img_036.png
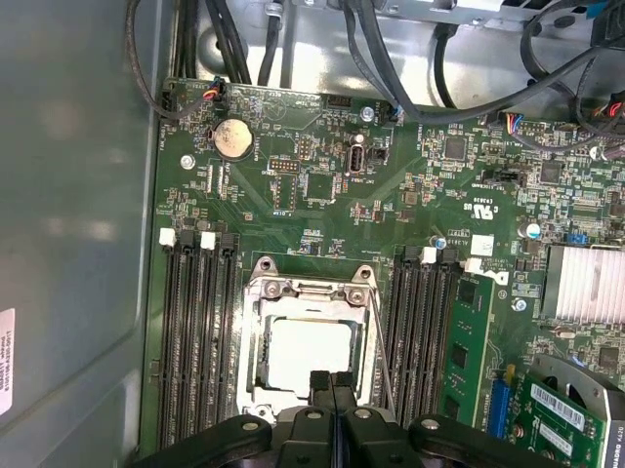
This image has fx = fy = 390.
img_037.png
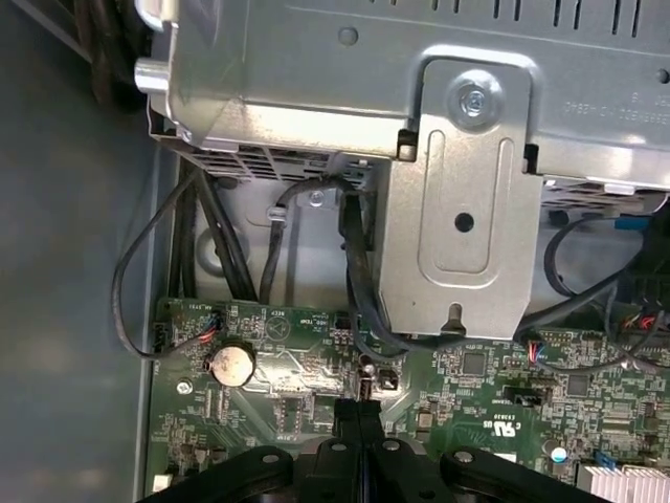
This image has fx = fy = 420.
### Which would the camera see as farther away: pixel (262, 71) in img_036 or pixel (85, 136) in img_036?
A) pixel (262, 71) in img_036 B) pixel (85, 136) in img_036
A

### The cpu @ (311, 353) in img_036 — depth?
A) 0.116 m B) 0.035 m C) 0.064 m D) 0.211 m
D

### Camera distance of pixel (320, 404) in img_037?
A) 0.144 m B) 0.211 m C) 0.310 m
B

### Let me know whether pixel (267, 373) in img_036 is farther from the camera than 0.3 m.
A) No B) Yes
A

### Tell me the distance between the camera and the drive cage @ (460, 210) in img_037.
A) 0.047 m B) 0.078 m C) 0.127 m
C

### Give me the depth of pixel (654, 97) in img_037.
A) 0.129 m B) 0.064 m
A

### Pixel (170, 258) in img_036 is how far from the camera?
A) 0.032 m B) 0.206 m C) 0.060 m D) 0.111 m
B

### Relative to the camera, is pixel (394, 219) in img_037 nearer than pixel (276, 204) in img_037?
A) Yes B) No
A

